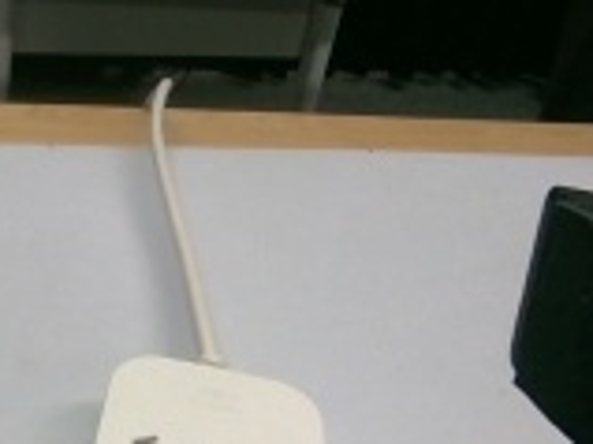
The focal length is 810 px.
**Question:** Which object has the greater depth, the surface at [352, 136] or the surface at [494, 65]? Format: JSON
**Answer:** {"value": "surface at [494, 65]"}

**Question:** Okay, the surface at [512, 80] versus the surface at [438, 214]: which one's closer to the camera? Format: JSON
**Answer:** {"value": "surface at [438, 214]"}

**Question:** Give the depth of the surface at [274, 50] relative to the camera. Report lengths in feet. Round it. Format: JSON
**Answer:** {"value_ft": 7}

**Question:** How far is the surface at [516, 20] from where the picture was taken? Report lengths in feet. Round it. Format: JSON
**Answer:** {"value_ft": 10}

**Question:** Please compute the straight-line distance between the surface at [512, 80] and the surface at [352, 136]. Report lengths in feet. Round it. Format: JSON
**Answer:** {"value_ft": 8}

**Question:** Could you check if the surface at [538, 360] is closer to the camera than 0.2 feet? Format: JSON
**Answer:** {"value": false}

